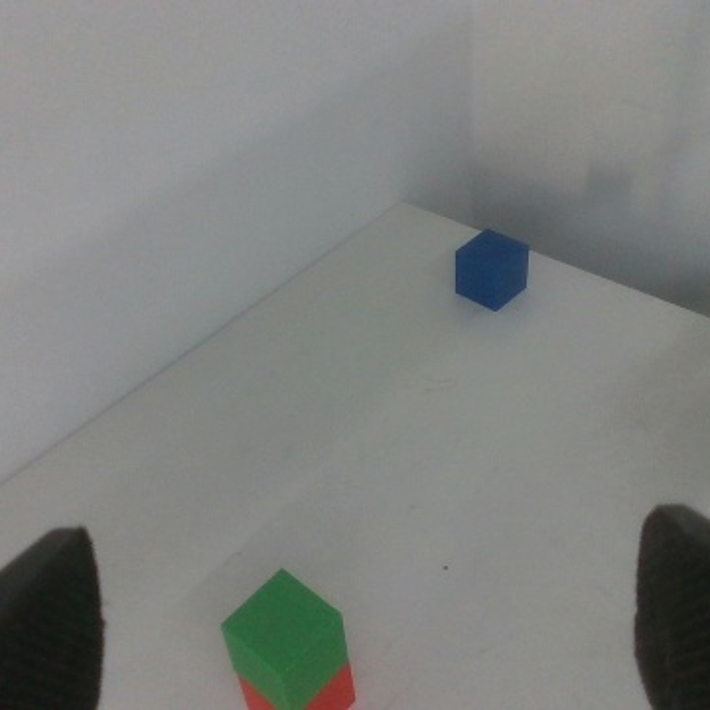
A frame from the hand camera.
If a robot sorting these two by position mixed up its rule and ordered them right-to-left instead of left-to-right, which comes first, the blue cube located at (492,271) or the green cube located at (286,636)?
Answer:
the blue cube
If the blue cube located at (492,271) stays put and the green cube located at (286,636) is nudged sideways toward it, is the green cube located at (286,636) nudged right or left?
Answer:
right
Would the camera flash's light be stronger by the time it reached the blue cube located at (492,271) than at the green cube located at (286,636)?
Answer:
no
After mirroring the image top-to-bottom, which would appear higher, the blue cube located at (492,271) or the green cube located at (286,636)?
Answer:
the green cube
